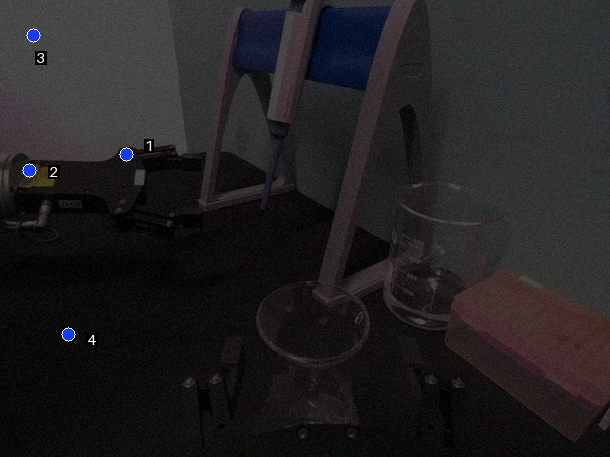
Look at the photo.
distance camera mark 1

354 mm

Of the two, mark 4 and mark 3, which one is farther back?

mark 3

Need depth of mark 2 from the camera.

316 mm

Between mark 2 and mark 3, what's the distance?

694 mm

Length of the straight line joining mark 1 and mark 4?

172 mm

